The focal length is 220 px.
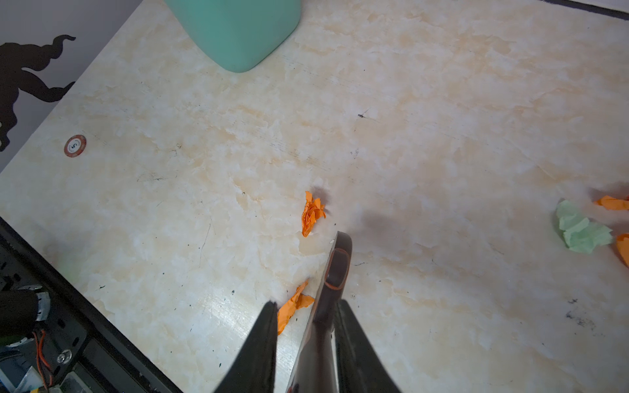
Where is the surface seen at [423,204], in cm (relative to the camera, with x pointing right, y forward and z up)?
(15.4, 28.8, -2.2)

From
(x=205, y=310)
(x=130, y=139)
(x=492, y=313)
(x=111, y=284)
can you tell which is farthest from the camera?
(x=130, y=139)

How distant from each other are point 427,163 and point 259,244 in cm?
25.1

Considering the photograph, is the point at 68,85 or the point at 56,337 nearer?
the point at 56,337

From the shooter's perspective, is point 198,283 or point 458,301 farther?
point 198,283

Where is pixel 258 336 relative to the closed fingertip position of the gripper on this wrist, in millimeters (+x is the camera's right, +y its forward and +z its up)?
(-13, -28, 8)

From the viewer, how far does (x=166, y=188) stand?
0.345 meters

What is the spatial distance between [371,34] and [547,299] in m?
0.411

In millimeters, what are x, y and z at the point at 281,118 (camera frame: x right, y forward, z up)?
(-38, 352, 102)

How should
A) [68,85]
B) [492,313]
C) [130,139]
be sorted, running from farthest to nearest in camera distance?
[68,85] > [130,139] > [492,313]

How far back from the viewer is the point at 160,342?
28.5 cm

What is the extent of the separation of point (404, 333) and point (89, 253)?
1.478ft

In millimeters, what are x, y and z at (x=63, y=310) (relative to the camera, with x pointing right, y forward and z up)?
(-331, 302, -160)

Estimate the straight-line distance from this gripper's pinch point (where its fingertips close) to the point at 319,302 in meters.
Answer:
0.100

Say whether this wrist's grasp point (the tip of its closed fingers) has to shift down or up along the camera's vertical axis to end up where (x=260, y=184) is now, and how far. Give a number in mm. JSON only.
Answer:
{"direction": "up", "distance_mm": 53}

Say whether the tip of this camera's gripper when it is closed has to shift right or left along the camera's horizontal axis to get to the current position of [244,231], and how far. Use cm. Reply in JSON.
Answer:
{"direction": "left", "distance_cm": 8.4}

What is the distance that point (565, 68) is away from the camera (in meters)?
0.312

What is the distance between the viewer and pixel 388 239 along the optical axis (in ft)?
0.924

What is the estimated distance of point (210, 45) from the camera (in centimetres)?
33.8

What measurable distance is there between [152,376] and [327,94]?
43.1 centimetres

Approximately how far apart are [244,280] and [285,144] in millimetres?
189

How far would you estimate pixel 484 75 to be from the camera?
0.326 meters

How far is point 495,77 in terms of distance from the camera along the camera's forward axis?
0.322 metres

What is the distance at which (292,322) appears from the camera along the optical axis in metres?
0.269

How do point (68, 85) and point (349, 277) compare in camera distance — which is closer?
point (349, 277)

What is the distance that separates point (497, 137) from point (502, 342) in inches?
9.20

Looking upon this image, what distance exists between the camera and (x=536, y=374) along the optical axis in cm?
22.8
